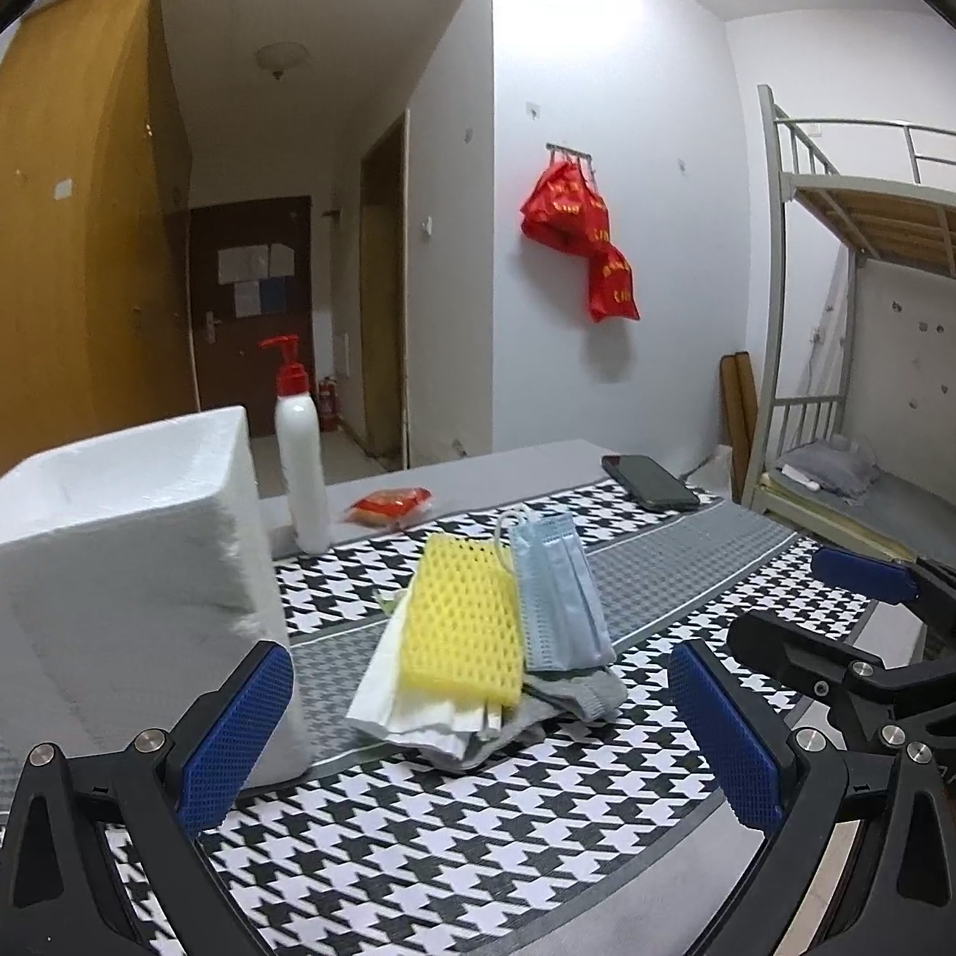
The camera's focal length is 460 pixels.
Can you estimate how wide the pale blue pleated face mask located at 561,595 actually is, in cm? 4.3 cm.
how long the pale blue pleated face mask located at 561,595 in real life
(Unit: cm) 9.0 cm.
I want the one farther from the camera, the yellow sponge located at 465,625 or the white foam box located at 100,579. The yellow sponge.
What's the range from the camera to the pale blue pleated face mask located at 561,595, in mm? 239 mm.
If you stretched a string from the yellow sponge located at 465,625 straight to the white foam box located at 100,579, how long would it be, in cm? 17.9 cm.
